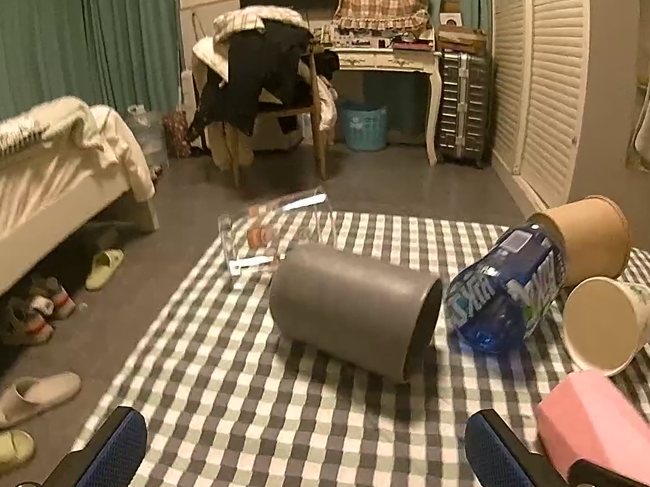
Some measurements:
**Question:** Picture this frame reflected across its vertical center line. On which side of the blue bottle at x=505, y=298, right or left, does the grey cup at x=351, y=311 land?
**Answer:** right

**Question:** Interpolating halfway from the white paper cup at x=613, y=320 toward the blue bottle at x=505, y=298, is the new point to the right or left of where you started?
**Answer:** left

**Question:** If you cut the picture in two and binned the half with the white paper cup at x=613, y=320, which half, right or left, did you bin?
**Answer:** right

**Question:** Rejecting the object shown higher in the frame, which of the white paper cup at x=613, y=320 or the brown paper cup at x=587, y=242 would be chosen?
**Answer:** the white paper cup

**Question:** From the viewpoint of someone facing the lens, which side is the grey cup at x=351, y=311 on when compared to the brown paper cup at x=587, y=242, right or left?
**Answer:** right

